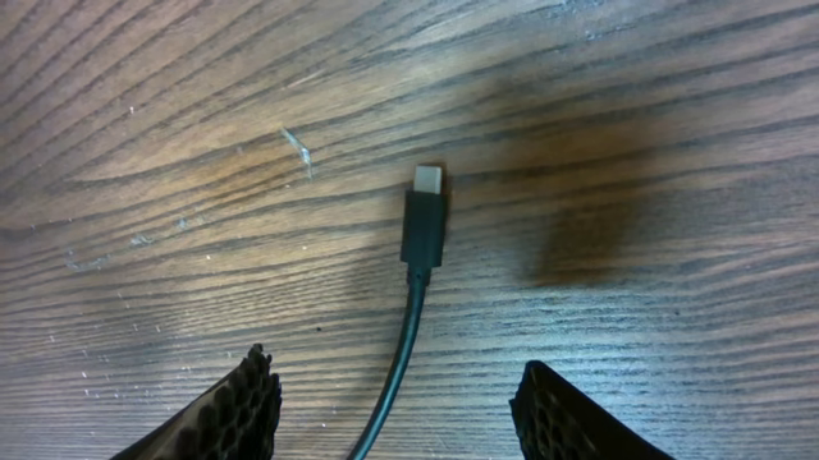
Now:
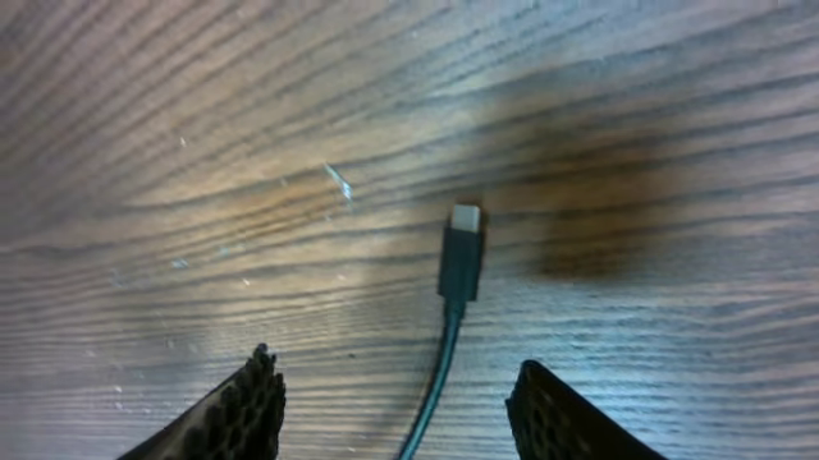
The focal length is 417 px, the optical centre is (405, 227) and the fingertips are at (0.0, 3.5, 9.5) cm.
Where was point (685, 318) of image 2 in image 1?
[654, 277]
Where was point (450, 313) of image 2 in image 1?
[414, 280]
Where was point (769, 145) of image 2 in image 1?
[736, 90]
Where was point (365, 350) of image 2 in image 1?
[332, 323]
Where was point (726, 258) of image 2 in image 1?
[694, 213]
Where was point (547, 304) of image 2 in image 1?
[514, 269]
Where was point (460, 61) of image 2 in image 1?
[417, 11]
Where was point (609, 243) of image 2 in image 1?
[577, 201]
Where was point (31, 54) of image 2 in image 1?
out of view
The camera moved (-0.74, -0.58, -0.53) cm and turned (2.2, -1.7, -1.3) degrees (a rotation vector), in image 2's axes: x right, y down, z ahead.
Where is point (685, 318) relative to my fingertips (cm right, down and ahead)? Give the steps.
Match in image 1: (654, 277)
Lens distortion: small
Without the rotation = (654, 277) rotated by (-2.2, 1.7, 1.3) degrees = (671, 300)
Parallax in y = 300 - 318 = -18 px
Pixels from centre = 300 - 227 = 73 px
Depth = (focal length * move down - pixels from centre * move ahead) / parallax = (417 * (-0.58) - 73 * (-0.53)) / (-18) = (-241.86 - (-38.69)) / (-18) = -203.17 / (-18) = 11.3 cm
Right of the camera = (x - centre x) * depth / focal length = (685 - 405) * 11.3 / 417 = 7.6 cm
Down from the camera = (y - centre y) * depth / focal length = (318 - 227) * 11.3 / 417 = 2.5 cm
From the fingertips = (right, down, depth) - fingertips = (7.6, 2.5, 11.3) - (0.0, 3.5, 9.5) = (7.6, -1.0, 1.8) cm
Between the fingers? no
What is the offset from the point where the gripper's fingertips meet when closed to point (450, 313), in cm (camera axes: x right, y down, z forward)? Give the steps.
Match in image 1: (414, 280)
Lens distortion: small
Without the rotation = (414, 280) rotated by (-2.2, 1.7, 1.3) degrees = (425, 297)
Parallax in x = 425 - 450 = -25 px
Pixels from centre = 425 - 405 = 20 px
Depth = (focal length * move right - pixels from centre * move ahead) / parallax = (417 * (-0.74) - 20 * (-0.53)) / (-25) = (-308.58 - (-10.6)) / (-25) = -297.98 / (-25) = 11.9 cm
Right of the camera = (x - centre x) * depth / focal length = (450 - 405) * 11.9 / 417 = 1.3 cm
Down from the camera = (y - centre y) * depth / focal length = (313 - 227) * 11.9 / 417 = 2.5 cm
From the fingertips = (right, down, depth) - fingertips = (1.3, 2.5, 11.9) - (0.0, 3.5, 9.5) = (1.3, -1.0, 2.4) cm
Between the fingers? no
